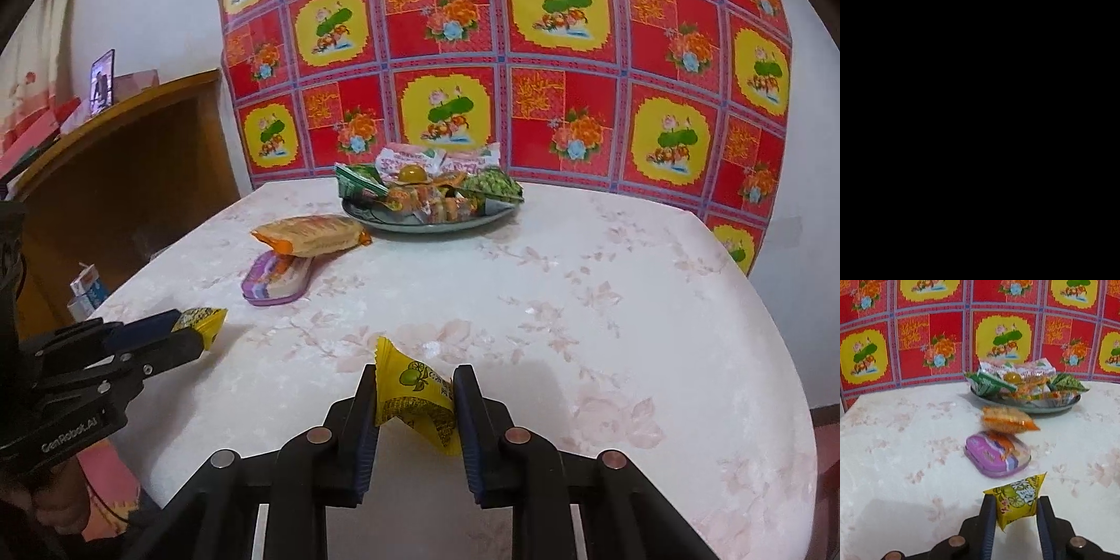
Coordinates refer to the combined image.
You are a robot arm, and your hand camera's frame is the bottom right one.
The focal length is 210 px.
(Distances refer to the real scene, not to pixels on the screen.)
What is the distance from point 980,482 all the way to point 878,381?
348 mm

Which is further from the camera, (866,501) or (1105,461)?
(1105,461)

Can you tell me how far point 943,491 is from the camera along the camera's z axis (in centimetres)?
16.3

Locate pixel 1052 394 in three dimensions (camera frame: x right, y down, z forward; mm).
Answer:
(97, -37, 271)

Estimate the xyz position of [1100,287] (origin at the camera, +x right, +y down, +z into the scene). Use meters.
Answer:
(0.250, -0.314, 0.349)

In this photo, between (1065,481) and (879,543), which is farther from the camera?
(1065,481)

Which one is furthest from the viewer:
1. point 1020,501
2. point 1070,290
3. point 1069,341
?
point 1069,341

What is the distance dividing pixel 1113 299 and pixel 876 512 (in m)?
0.57

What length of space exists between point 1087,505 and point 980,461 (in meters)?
0.10

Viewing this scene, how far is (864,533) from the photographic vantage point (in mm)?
124

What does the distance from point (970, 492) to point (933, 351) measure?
1.042 feet

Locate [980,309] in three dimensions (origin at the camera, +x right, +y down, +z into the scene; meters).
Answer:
(-0.008, -0.215, 0.368)

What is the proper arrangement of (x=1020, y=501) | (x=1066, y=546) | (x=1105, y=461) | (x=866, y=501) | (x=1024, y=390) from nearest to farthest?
(x=1066, y=546) → (x=1020, y=501) → (x=866, y=501) → (x=1105, y=461) → (x=1024, y=390)

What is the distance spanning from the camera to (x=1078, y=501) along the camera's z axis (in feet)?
0.47

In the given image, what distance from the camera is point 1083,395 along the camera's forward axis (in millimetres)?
354

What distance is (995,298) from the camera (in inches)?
14.19

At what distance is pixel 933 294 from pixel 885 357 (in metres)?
0.15

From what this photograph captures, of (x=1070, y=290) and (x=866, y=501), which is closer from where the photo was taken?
(x=866, y=501)

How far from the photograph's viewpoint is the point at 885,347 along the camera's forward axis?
377mm

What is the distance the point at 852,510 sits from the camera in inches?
5.61

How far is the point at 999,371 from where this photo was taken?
0.35m

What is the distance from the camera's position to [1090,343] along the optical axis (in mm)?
418

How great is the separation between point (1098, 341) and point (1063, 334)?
9.8cm
